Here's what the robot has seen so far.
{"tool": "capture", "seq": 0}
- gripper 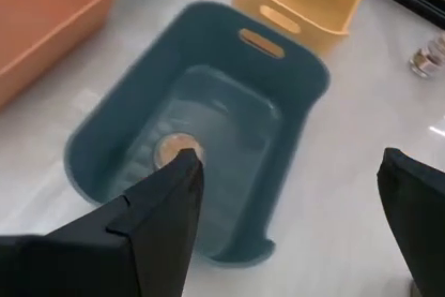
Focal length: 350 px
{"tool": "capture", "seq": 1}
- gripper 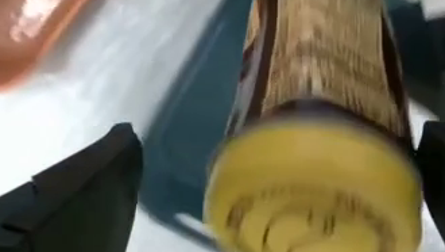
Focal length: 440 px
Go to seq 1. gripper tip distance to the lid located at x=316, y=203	2.3 centimetres
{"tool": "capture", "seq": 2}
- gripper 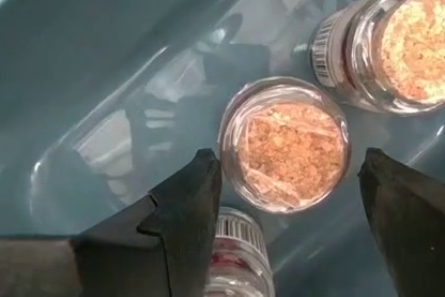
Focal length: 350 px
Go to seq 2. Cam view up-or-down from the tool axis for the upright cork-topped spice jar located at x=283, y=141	up
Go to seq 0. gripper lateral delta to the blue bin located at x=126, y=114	left: 11.4 centimetres
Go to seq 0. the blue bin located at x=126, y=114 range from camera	27.2 centimetres
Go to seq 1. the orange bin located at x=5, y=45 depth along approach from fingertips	19.0 centimetres
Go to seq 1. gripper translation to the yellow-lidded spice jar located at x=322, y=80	right: 0.9 centimetres, up: 1.9 centimetres, back: 0.3 centimetres
